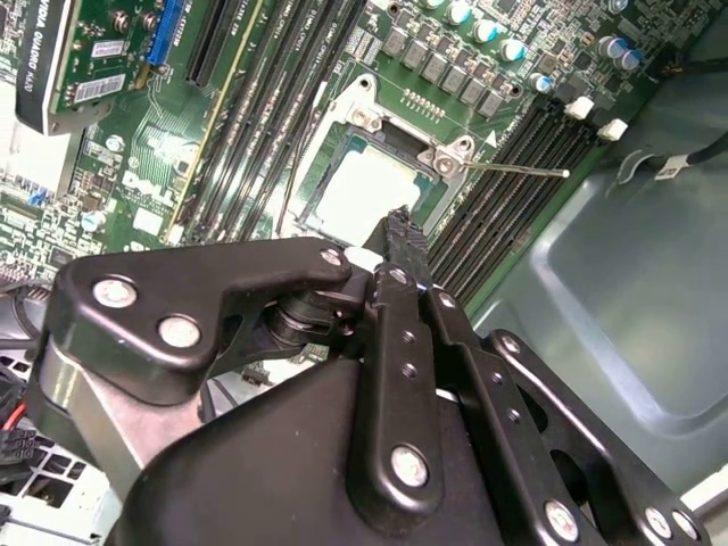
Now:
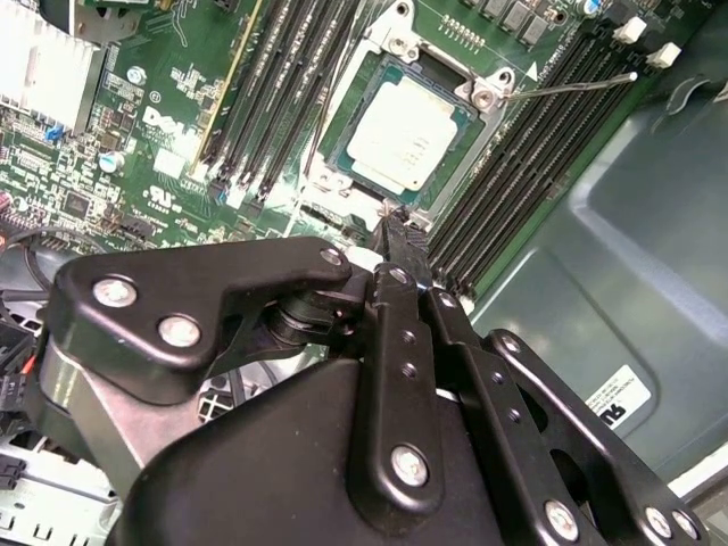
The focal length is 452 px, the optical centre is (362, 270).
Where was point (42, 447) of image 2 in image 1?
[26, 492]
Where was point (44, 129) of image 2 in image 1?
[29, 191]
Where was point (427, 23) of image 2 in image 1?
[389, 96]
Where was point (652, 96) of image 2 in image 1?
[606, 161]
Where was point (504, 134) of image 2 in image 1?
[467, 195]
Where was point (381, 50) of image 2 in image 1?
[345, 121]
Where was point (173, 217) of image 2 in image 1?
hidden
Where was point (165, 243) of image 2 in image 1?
hidden
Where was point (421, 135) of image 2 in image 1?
[386, 199]
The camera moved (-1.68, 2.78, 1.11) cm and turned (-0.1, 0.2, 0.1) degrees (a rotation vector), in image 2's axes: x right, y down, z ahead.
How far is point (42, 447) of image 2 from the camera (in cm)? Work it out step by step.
Same point in image 1: (26, 492)
Lens distortion: small
With the camera's turn undone = (26, 492) rotated by (0.1, -0.2, -0.1) degrees = (24, 492)
Parallax in y = 492 - 447 = 45 px
Pixels from centre = 492 - 270 = 222 px
Depth = (focal length * move down - pixels from centre * move ahead) / parallax = (452 * 2.78 - 222 * 1.11) / 45 = (1256.56 - 246.42) / 45 = 1010.14 / 45 = 22.4 cm
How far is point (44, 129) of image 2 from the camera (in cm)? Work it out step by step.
Same point in image 1: (29, 191)
Lens distortion: small
With the camera's turn undone = (29, 191) rotated by (0.1, -0.2, -0.1) degrees = (26, 191)
Parallax in y = 191 - 129 = 62 px
Pixels from centre = 191 - 270 = -79 px
Depth = (focal length * move down - pixels from centre * move ahead) / parallax = (452 * 2.78 - (-79) * 1.11) / 62 = (1256.56 - (-87.69)) / 62 = 1344.25 / 62 = 21.7 cm
